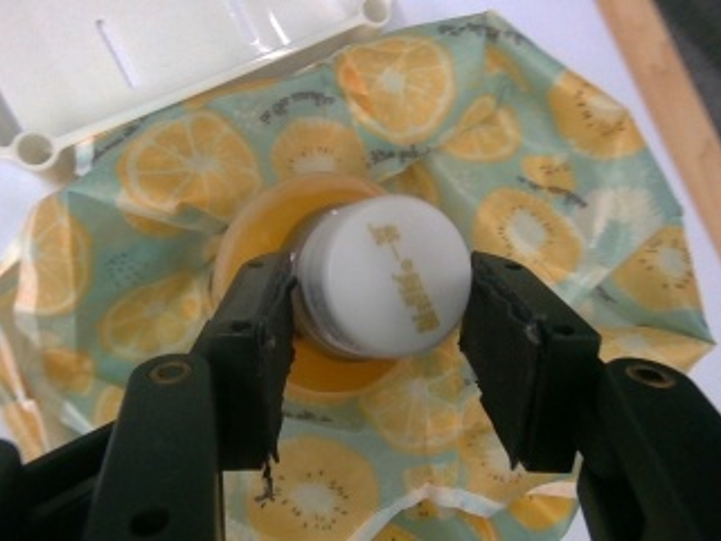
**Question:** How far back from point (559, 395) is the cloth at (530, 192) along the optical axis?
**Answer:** 5.8 inches.

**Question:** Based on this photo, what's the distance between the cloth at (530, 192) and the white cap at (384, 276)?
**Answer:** 6.1 inches.

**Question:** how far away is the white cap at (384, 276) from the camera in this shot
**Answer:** 3.5 inches.

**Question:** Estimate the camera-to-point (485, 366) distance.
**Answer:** 3.7 inches.

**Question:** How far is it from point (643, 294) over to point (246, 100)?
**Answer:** 6.9 inches.

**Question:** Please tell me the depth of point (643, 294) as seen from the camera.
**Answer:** 8.1 inches.

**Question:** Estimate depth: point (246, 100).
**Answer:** 7.2 inches.

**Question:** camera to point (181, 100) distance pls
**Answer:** 7.8 inches.

